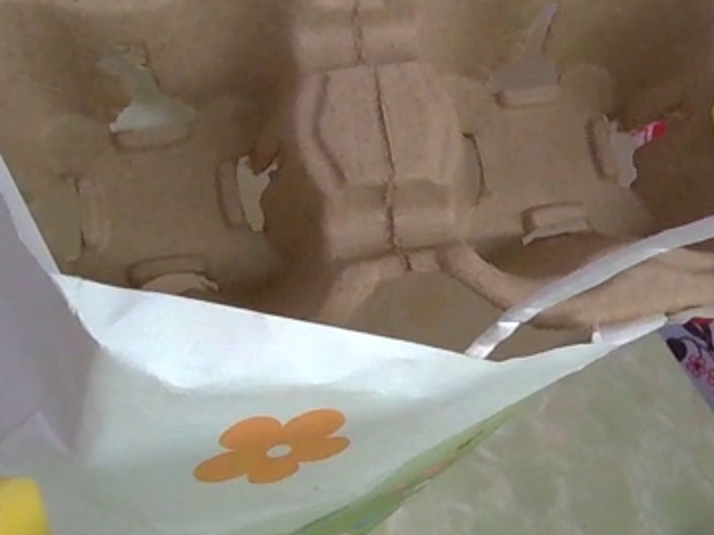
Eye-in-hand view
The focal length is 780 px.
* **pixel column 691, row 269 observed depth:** 0.175m
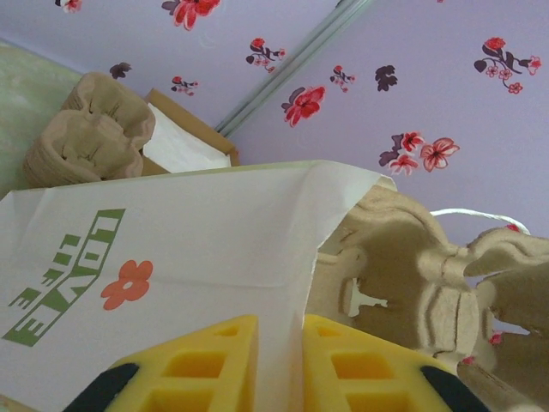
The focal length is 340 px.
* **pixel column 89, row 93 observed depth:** 0.430m
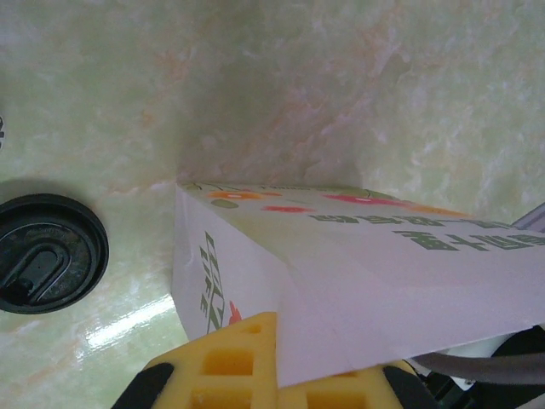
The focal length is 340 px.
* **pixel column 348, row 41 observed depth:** 0.344m
